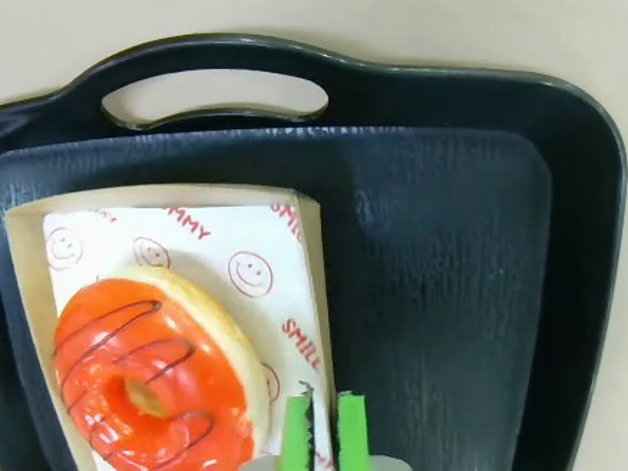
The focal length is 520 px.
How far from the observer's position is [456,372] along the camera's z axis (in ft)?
0.66

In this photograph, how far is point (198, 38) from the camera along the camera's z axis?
15.1 centimetres

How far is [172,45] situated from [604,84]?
0.500 ft

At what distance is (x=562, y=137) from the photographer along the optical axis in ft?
0.54

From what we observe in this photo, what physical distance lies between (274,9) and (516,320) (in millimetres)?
150

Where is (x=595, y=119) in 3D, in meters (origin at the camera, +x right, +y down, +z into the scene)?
(0.091, -0.039, 0.150)

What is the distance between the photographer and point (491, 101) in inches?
6.49

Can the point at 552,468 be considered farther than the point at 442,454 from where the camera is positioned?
No

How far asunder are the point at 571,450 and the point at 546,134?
122 mm

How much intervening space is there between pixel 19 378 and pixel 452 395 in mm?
218

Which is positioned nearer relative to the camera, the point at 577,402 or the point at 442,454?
the point at 577,402

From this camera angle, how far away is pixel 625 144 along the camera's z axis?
17.3 centimetres

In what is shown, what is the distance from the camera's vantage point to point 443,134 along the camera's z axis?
0.18 m

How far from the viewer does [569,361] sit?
177 millimetres

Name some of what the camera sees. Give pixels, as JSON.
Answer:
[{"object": "red donut", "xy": [148, 384]}]

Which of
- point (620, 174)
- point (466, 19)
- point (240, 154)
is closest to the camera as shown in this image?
point (620, 174)

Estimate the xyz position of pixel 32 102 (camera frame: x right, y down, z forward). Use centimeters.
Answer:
(-10.8, -5.3, 17.7)

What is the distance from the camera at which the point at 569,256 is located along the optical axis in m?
0.17
